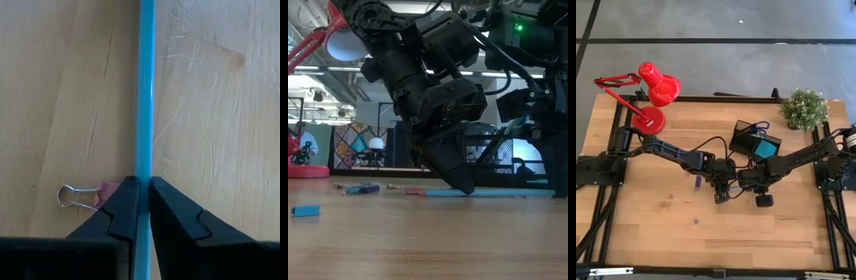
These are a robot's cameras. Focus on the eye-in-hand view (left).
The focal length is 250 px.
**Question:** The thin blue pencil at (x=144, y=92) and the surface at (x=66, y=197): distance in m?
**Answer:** 0.059 m.

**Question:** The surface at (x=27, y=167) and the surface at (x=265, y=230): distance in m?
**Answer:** 0.121 m.

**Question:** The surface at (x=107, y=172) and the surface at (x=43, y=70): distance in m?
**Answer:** 0.051 m.

